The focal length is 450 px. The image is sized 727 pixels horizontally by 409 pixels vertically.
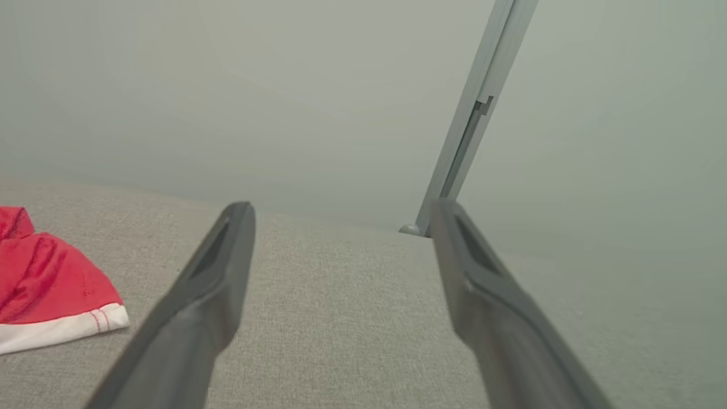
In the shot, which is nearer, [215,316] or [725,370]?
[215,316]

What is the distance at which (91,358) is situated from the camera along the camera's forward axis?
0.845 feet

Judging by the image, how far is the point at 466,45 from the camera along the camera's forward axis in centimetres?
70.7

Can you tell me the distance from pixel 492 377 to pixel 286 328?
0.858ft

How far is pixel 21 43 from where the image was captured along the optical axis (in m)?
0.60

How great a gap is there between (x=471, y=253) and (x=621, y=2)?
81.9cm

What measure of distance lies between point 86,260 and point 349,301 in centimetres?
19.4

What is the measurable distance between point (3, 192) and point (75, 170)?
332 mm

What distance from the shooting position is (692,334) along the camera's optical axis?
0.48 meters

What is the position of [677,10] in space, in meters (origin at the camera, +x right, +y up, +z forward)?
(0.535, 0.328, 0.729)

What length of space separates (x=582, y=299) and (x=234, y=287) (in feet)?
1.56

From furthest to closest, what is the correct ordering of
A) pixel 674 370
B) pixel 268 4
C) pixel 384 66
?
pixel 384 66 > pixel 268 4 > pixel 674 370

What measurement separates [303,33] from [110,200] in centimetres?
37.6

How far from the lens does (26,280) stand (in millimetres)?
271

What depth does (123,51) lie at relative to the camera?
2.057ft

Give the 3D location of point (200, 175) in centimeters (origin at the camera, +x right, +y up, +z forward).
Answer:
(-27.1, 4.7, 73.9)

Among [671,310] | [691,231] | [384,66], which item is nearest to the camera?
[671,310]

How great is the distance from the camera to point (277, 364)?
29.1cm

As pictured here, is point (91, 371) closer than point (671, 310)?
Yes

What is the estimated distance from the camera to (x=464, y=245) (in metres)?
0.09

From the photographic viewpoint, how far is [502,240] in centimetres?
91.1

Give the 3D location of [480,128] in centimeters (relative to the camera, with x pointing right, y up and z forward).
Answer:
(20.7, 13.4, 79.2)
